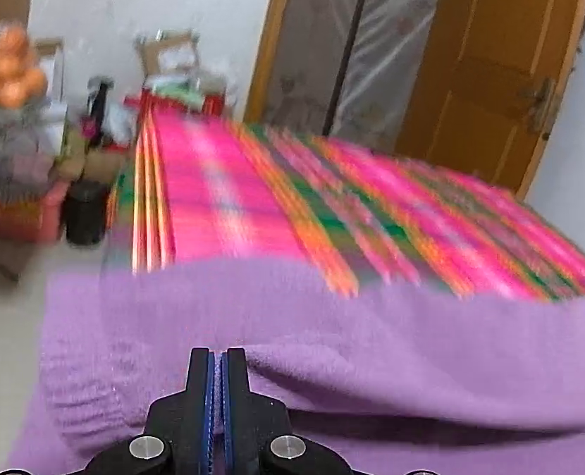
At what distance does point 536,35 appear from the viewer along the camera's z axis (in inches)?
45.68

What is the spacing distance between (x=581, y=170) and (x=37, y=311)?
1788 millimetres

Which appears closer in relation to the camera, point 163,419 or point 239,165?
point 163,419

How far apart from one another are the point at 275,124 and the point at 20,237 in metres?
1.265

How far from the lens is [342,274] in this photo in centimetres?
35.3

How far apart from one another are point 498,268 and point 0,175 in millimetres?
1454

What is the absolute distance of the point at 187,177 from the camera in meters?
0.436

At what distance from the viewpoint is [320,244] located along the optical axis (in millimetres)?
389

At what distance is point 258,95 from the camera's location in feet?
5.597

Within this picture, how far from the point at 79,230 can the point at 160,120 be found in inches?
38.31

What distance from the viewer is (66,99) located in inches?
60.33

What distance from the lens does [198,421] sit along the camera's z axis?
3.41 inches

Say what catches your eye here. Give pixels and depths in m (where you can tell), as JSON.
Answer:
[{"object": "pink plaid sheet", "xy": [296, 201], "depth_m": 0.458}, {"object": "open door", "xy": [507, 46], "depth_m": 1.317}, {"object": "purple garment", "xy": [402, 370]}]

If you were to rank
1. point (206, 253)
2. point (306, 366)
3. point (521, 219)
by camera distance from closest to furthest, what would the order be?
point (306, 366)
point (206, 253)
point (521, 219)

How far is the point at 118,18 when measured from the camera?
143.5 cm

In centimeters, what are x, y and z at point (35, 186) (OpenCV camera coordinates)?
(-84.7, -17.8, 126.1)

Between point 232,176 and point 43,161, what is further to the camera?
point 43,161

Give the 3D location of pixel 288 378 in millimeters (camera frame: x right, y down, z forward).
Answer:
(-1, 54, 160)
